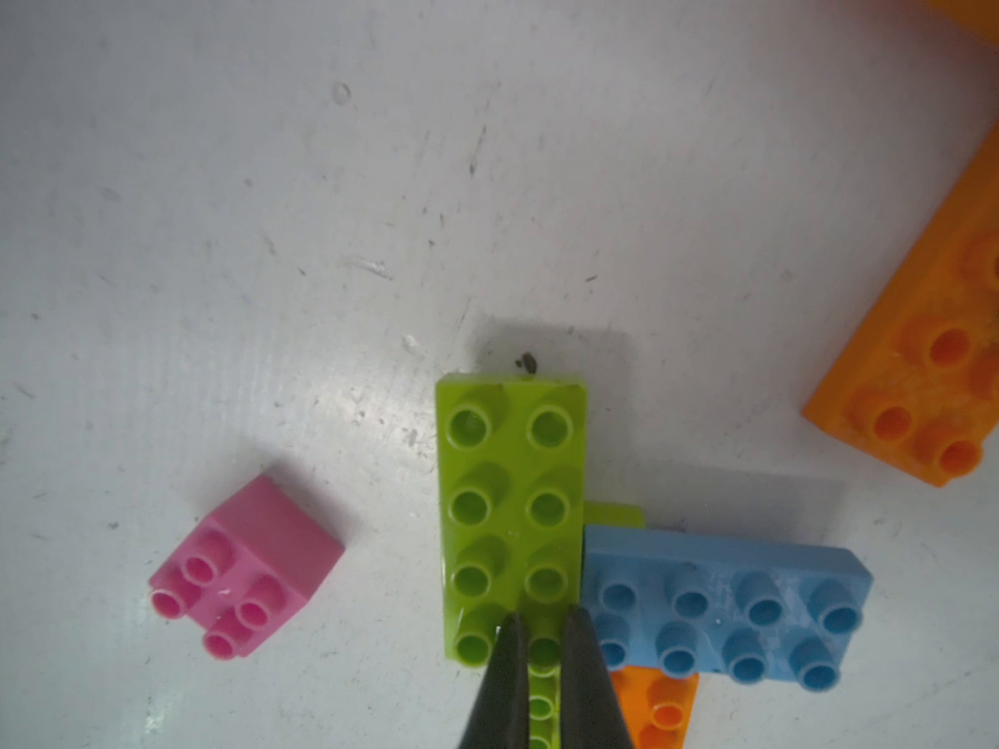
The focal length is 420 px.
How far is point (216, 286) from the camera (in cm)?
9.7
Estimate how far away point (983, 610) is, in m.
0.116
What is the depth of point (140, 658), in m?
0.142
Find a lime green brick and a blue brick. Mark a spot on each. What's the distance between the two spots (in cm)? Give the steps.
Lime green brick: at (509, 507), depth ≈ 8.5 cm
Blue brick: at (727, 603), depth ≈ 9.3 cm
Difference across the image ≈ 5.3 cm
Depth difference = 9.3 − 8.5 = 0.8 cm
Distance = √(difference across the image² + depth difference²) = √(5.3² + 0.8²) = 5.4 cm
